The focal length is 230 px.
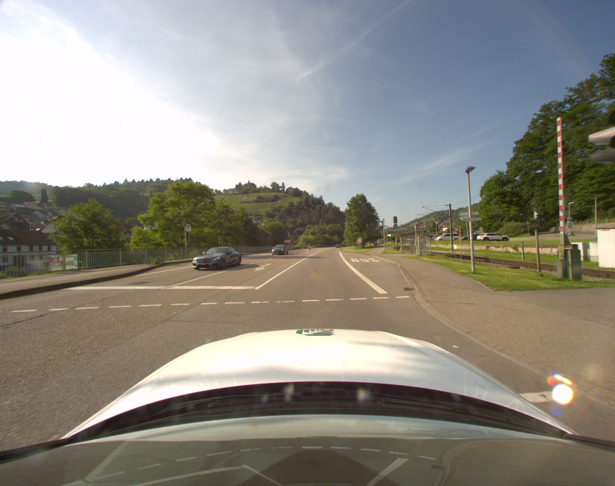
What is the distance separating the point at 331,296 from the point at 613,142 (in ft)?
18.2

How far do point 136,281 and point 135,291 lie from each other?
2.68 metres

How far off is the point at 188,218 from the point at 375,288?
2716cm

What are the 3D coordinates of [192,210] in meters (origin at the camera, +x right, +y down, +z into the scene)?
(-14.41, -3.76, 27.84)

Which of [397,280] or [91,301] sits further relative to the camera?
[397,280]

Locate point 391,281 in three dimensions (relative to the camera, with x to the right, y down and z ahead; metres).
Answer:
(3.21, 1.58, 9.23)

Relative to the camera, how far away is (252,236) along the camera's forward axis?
177 feet

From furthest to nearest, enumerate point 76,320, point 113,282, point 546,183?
point 546,183 > point 113,282 > point 76,320

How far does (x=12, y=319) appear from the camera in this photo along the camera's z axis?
16.2ft

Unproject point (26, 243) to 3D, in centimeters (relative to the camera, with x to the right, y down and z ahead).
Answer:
(-8605, 45, 6932)

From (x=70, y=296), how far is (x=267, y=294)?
6.30m

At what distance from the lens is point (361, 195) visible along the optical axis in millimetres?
64358

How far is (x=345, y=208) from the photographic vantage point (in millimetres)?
65870

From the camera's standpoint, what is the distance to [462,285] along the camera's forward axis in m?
7.68

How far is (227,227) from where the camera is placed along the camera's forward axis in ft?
157

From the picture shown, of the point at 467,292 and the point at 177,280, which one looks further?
the point at 177,280

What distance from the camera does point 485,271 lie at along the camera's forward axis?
427 inches

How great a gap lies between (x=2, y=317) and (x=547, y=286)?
14817 millimetres

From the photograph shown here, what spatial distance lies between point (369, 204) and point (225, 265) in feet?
179

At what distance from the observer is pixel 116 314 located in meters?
5.14

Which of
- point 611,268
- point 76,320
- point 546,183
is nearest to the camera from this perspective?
point 76,320

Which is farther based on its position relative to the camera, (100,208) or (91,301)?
(100,208)

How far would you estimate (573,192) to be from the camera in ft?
159
